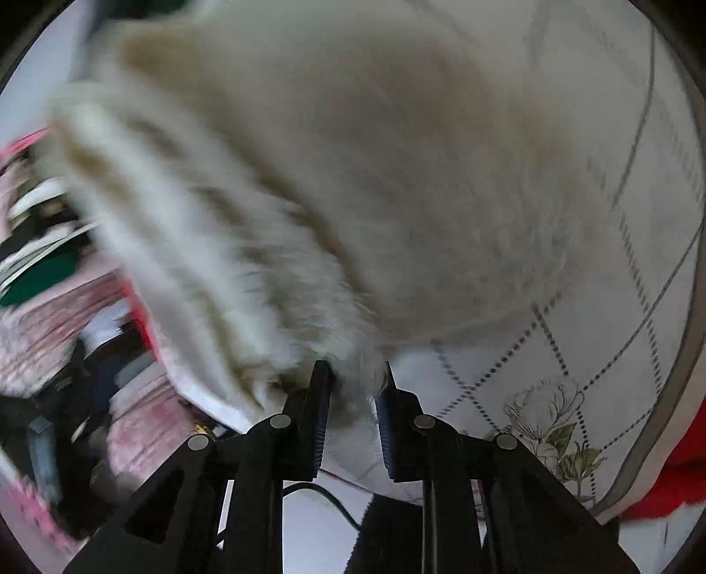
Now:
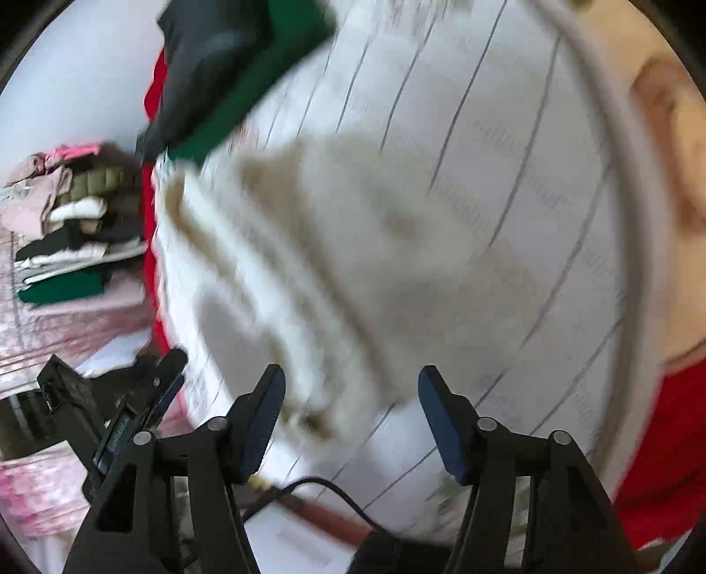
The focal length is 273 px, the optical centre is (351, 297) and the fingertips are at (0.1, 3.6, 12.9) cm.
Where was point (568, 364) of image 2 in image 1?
[636, 288]
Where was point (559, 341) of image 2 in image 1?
[625, 258]
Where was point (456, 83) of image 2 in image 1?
out of view
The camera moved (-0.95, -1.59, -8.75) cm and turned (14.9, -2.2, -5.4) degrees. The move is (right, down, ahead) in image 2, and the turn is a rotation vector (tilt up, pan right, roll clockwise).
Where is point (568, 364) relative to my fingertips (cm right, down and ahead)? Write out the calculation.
Same point in image 1: (636, 288)
Lens distortion: too large to triangulate
Depth ≈ 16.0 cm
Right of the camera ≈ 17.1 cm
Down from the camera ≈ 5.3 cm
From the fingertips = (right, down, depth) − fingertips = (17.1, 5.3, 16.0) − (0.1, 3.6, 12.9) = (17.0, 1.7, 3.1) cm
Between the fingers? no
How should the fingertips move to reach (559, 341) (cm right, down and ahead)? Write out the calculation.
Same point in image 1: (625, 258)
Lens distortion: too large to triangulate
Depth ≈ 16.4 cm
Right of the camera ≈ 16.1 cm
Down from the camera ≈ 3.5 cm
From the fingertips = (right, down, depth) − fingertips = (16.1, 3.5, 16.4) − (0.1, 3.6, 12.9) = (16.0, -0.1, 3.5) cm
Between the fingers? no
